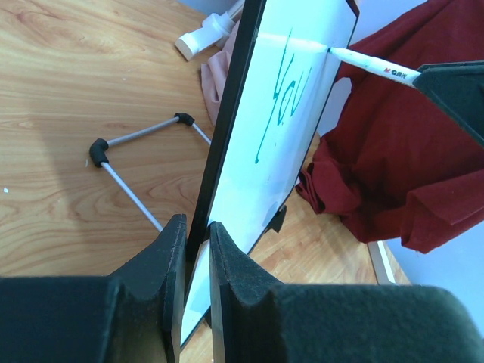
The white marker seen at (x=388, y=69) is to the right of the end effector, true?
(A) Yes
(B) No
(A) Yes
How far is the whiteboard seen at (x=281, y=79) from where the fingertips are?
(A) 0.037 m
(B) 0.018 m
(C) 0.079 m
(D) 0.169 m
(C) 0.079 m
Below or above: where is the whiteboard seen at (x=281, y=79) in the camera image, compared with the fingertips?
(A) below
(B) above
(B) above
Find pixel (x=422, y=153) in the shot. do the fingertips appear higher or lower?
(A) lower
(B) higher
(A) lower
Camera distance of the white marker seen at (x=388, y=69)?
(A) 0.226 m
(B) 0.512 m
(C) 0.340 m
(A) 0.226 m
